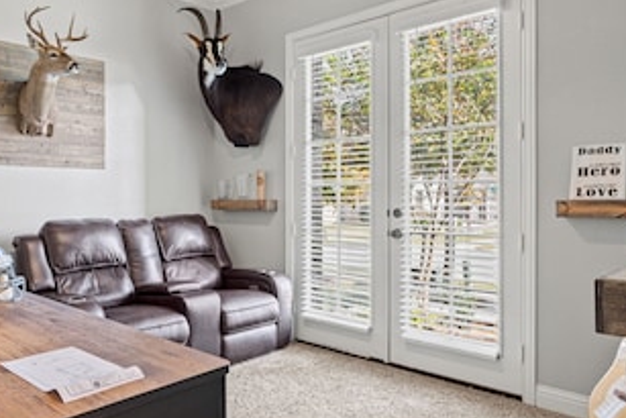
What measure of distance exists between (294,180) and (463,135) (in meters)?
1.41

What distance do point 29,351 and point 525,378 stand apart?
9.57ft

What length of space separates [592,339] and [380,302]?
4.15 ft

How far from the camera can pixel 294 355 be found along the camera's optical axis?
13.7 feet

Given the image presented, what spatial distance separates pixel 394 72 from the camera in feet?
13.0

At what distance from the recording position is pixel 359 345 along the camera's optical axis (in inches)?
165

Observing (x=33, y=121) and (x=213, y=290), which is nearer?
(x=33, y=121)

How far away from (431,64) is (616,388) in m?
2.13

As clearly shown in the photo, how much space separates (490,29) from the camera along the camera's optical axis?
361 cm

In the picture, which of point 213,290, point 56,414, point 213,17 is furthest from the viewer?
point 213,17

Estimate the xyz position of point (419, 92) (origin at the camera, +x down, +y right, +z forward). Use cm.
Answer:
(-80, 67, 387)

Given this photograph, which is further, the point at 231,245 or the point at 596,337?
the point at 231,245

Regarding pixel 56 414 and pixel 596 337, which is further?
pixel 596 337

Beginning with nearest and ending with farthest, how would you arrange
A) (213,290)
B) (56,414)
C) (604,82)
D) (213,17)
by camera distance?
(56,414)
(604,82)
(213,290)
(213,17)

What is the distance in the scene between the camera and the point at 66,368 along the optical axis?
1372 millimetres

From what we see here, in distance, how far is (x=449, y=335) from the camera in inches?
149

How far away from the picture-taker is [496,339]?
3.61m

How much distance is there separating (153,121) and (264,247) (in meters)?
1.49

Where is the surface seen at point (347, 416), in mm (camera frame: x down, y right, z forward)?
(1150, 152, 3125)

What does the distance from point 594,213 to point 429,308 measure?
1.17 m

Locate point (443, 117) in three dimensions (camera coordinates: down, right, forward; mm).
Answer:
(-609, 802, 3764)

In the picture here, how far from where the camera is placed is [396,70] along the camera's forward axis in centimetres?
394

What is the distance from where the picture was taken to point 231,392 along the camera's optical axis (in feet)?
10.9
